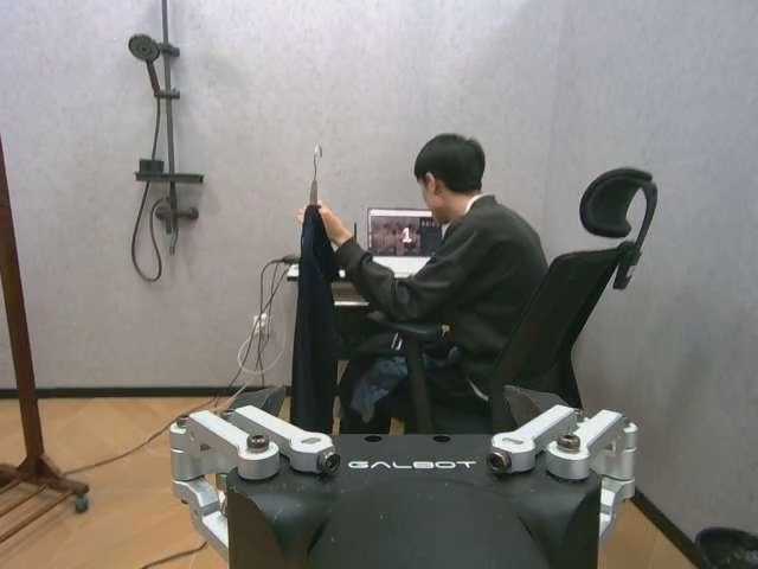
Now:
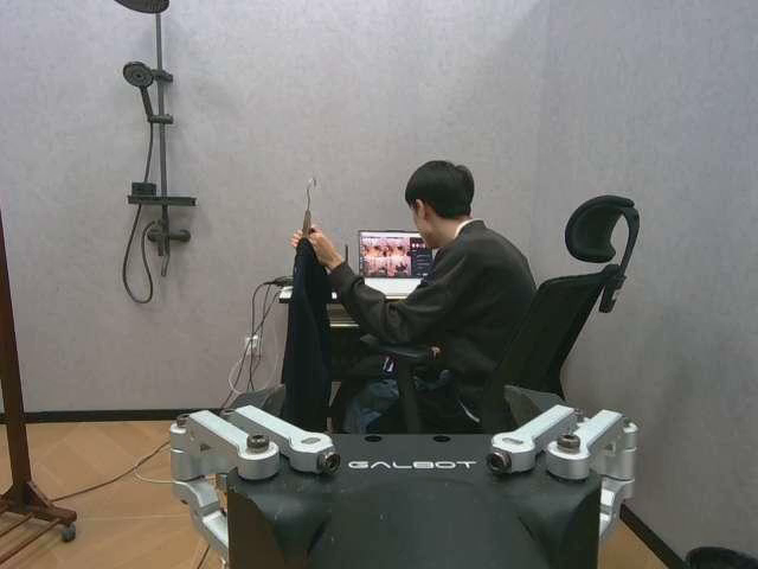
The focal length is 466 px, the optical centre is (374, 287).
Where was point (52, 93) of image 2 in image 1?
[58, 67]
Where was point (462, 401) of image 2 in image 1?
[471, 379]
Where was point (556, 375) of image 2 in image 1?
[566, 355]
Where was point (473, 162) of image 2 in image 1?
[484, 137]
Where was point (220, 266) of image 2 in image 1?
[229, 244]
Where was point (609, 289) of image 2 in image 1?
[624, 266]
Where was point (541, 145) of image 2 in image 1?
[556, 121]
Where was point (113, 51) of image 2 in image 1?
[118, 24]
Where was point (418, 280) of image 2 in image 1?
[428, 257]
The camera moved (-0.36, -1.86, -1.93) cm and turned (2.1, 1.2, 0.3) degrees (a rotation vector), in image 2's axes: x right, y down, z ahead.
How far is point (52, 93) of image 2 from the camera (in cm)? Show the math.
Match in image 1: (58, 67)
Lens distortion: small
With the camera's turn undone = (58, 67) rotated by (-2.1, -1.2, -0.3) degrees = (48, 86)
Disparity in y = 86 − 93 = -7 px, too small to triangulate
Estimated depth ≈ 206.8 cm
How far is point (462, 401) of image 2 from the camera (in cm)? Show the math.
Match in image 1: (471, 379)
Lens distortion: small
With the camera's turn undone = (471, 379) rotated by (-2.1, -1.2, -0.3) degrees = (462, 396)
Disparity in y = 396 − 401 = -5 px, too small to triangulate
Estimated depth ≈ 133.4 cm
